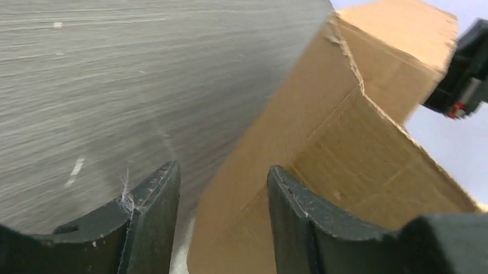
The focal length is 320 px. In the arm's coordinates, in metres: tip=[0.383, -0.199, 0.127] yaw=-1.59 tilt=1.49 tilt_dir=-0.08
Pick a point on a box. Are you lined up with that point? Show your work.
Box: pixel (377, 58)
Going straight down, the gripper lands at: (120, 225)
Offset right in the picture ≈ 0.040 m
Offset up in the picture ≈ 0.043 m
Picture right, in the arm's axes = (cos(yaw), sin(yaw)) = (cos(-1.59), sin(-1.59)) = (-0.019, -1.000)
Picture up, in the arm's axes = (-sin(yaw), cos(yaw)) = (1.000, -0.019)
Move = offset right × picture right + offset up × picture up = 0.040 × (-0.019, -1.000) + 0.043 × (1.000, -0.019) = (0.042, -0.041) m
Target = tip + move = (0.383, -0.199) + (0.042, -0.041) = (0.425, -0.240) m
Distance to move = √(0.042² + (-0.041)²) = 0.059 m
Lined up (within 0.02 m)? 0.059 ≥ 0.02, so no
